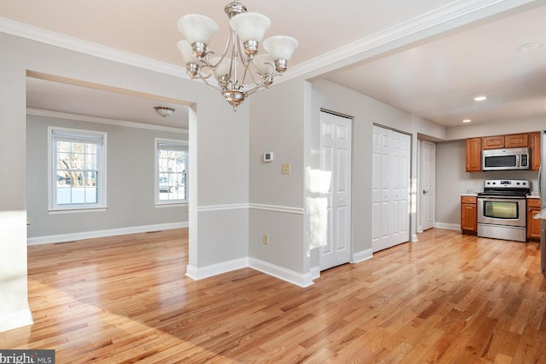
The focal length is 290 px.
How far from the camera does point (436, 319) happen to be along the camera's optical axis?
2475 mm

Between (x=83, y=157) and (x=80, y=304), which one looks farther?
(x=83, y=157)

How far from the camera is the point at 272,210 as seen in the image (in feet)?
11.8

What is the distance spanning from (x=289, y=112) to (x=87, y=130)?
15.2ft

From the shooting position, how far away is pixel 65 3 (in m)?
2.11

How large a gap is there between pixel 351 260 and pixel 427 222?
385 cm

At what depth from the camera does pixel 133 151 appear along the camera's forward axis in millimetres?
6449

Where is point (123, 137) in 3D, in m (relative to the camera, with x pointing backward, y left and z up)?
(-6.29, 3.28, 0.97)

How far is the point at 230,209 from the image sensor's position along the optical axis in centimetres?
377

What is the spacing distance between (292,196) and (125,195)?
4.61 metres

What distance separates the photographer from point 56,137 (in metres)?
5.51

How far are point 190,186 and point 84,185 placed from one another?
12.2 ft

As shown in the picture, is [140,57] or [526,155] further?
[526,155]

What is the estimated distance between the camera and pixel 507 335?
221cm

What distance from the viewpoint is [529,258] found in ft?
14.3

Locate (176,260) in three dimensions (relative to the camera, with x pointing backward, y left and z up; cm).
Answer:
(-430, 145, -118)

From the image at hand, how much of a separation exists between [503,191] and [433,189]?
140 centimetres

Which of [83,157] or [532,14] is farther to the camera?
[83,157]

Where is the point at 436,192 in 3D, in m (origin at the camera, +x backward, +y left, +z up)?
(-7.22, -4.14, -0.26)

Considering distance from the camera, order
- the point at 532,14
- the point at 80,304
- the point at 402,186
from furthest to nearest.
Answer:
the point at 402,186, the point at 80,304, the point at 532,14

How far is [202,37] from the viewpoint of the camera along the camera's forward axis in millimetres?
1495

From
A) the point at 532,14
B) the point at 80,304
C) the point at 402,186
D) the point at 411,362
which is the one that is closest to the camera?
the point at 411,362

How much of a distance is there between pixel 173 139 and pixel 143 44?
15.0ft
